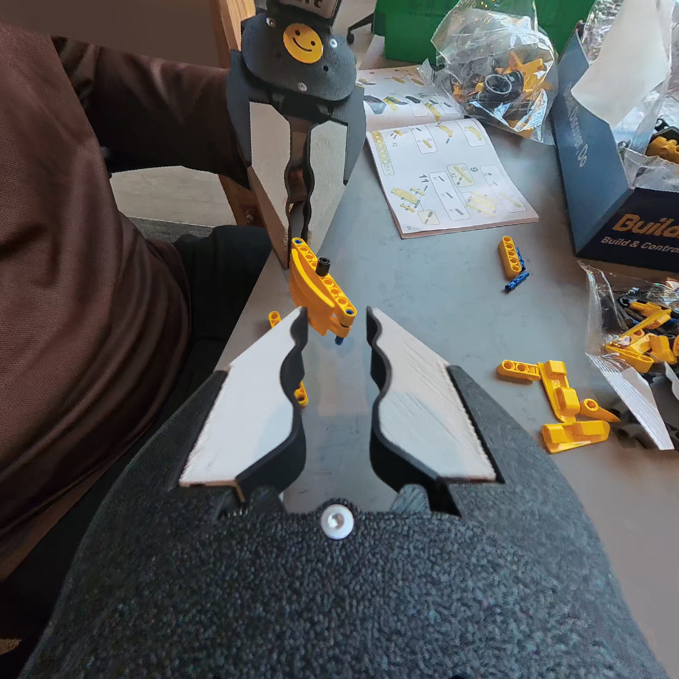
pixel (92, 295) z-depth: 221mm.
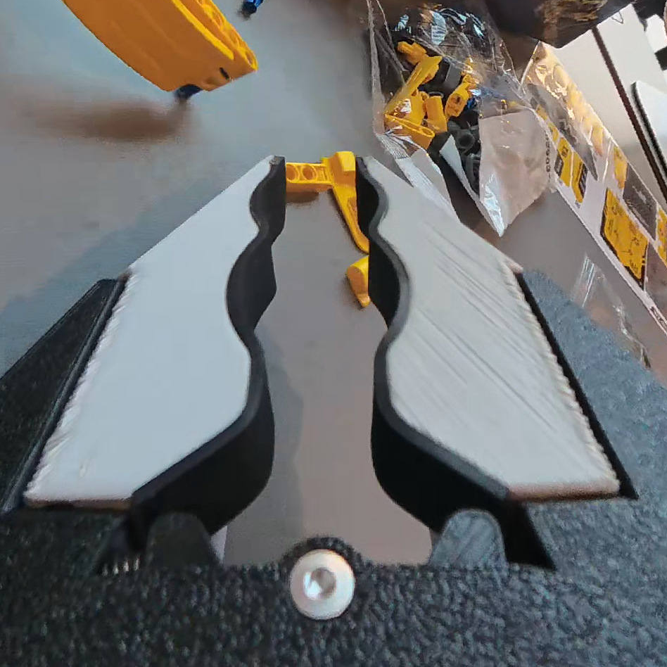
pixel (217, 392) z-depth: 78mm.
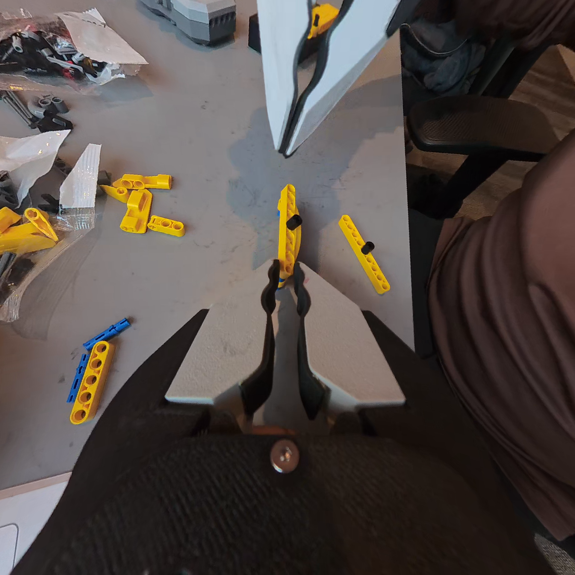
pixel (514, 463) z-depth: 250mm.
